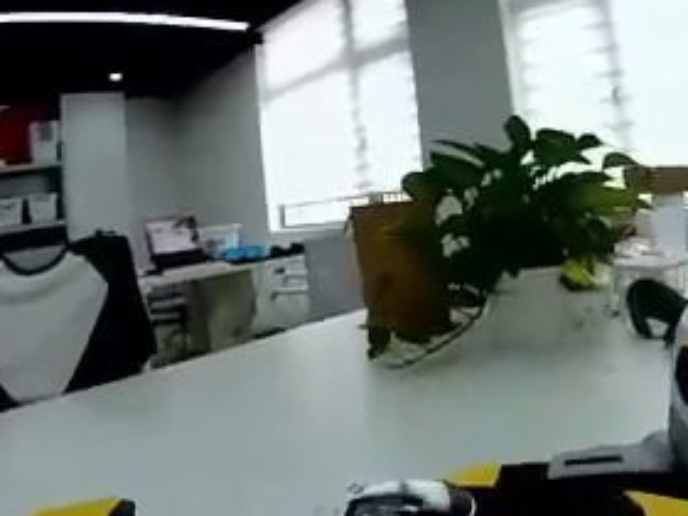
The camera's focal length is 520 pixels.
From the camera's point of view, how much farther is the spot at pixel (256, 264) than the leafy potted plant seen at (507, 222)?
[A] 2 feet
[B] 7 feet
[C] 5 feet
[D] 3 feet
B
From the camera, how far is the spot at pixel (593, 89)?
[A] 7 feet
[B] 11 feet
[C] 5 feet
[D] 17 feet
A
Estimate the distance that separates the spot at pixel (207, 89) and the leafy potted plant seen at (507, 222).
[A] 25 feet
[B] 15 feet
B
am i right that the spot at pixel (104, 192) is further from camera than the spot at pixel (318, 79)
[A] No
[B] Yes
B
Compute the depth of the spot at pixel (207, 89) in camera coordinates.
[A] 9 feet
[B] 16 feet
B
Is the separation between the spot at pixel (544, 328) and the camera under 1 foot?
[A] No
[B] Yes
A
